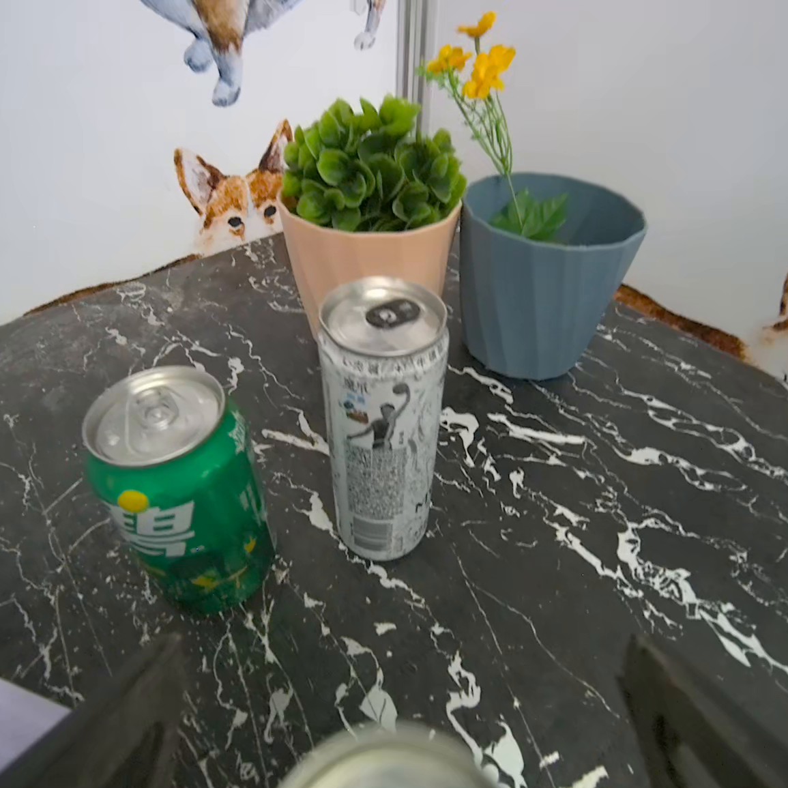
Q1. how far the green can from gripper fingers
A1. 0.126 meters

